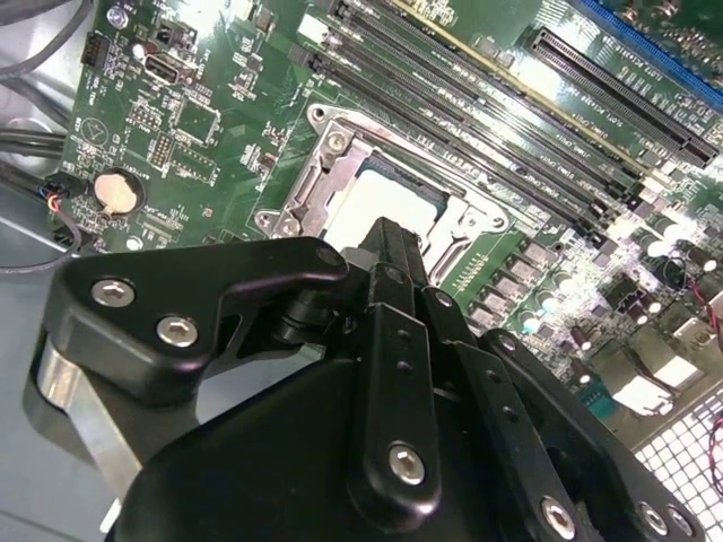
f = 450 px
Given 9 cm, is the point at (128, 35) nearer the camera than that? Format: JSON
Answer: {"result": false}
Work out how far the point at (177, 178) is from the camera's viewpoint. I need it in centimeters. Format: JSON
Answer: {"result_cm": 21.0}
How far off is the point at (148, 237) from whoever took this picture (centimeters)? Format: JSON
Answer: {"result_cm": 22.6}
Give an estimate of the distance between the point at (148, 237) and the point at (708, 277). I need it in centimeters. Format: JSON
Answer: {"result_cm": 27.4}
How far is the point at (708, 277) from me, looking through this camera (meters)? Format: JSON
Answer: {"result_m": 0.209}
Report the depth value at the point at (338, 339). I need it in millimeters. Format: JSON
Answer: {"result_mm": 109}
